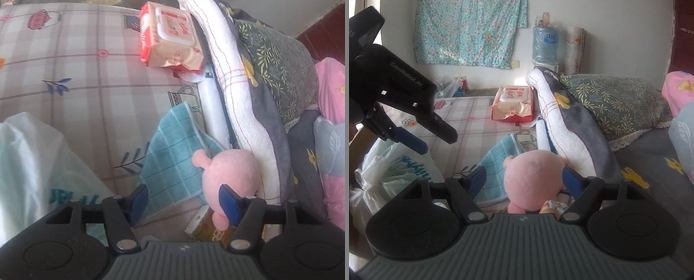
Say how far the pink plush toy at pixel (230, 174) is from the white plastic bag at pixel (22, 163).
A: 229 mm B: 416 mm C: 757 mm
A
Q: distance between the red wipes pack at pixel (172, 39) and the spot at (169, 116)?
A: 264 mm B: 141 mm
B
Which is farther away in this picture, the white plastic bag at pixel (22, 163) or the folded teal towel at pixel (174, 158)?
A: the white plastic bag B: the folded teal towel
B
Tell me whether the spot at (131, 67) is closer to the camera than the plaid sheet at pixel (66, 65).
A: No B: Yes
A
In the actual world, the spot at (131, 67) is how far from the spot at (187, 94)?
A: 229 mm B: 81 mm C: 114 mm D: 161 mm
C
